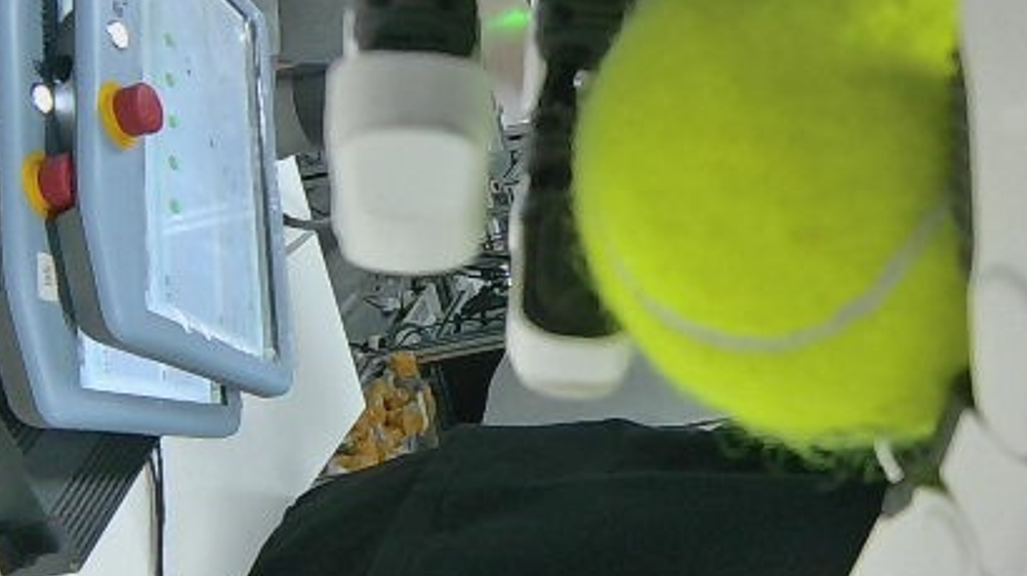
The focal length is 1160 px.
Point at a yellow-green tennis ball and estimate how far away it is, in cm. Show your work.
Location: (770, 241)
Endpoints: (577, 190), (950, 178)
Size in the image = √((950 − 577)² + (190 − 178)²) = 373 px
Physical size ≈ 3.7 cm
Distance = focal length × physical size ÷ size in the image = 1160 × 3.7 ÷ 373 = 11.5 cm
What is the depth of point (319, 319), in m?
1.080
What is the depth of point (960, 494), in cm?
10.4
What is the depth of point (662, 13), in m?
0.111
